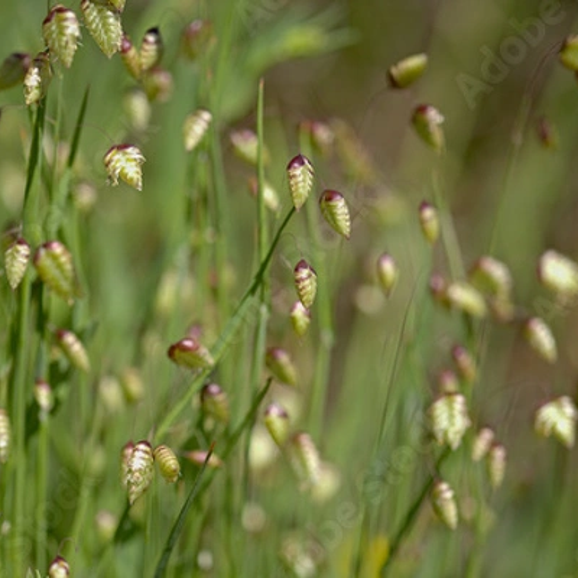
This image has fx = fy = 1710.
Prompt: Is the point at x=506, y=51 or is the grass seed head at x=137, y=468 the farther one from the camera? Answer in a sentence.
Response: The point at x=506, y=51 is further.

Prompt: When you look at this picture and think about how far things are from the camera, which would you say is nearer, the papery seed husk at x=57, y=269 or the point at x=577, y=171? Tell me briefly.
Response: Looks like the papery seed husk at x=57, y=269.

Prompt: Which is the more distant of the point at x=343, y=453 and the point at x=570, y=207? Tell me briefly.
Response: the point at x=570, y=207

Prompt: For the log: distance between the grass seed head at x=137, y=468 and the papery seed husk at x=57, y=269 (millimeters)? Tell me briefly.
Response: Best guess: 44 mm.

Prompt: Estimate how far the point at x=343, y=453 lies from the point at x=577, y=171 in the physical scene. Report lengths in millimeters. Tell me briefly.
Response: Around 264 mm, point to point.

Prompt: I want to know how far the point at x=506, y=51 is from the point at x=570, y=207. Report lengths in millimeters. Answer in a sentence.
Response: I'd say 66 mm.

